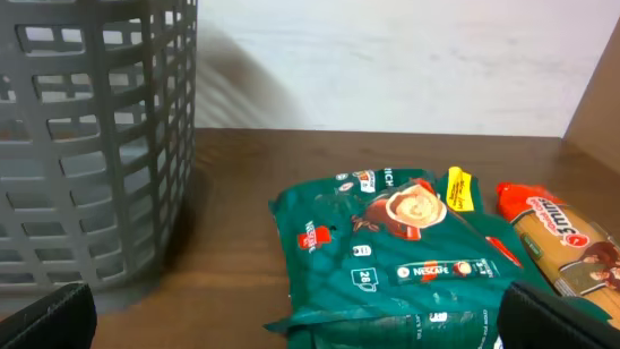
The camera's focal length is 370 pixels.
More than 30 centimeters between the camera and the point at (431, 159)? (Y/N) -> Y
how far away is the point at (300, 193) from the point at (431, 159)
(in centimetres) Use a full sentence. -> The distance of the point at (431, 159) from the point at (300, 193) is about 27.6 centimeters.
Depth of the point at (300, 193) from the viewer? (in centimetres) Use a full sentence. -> Seen from the camera, the point at (300, 193) lies at a depth of 38.0 centimeters.
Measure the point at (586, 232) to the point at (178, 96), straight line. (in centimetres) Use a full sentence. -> The distance separating the point at (586, 232) and the point at (178, 96) is roughly 40.2 centimeters.
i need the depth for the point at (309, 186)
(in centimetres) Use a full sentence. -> The depth of the point at (309, 186) is 38.3 centimeters.
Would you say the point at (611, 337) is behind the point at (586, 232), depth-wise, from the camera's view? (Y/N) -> N
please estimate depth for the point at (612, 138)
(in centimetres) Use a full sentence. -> The depth at the point at (612, 138) is 59.1 centimeters.
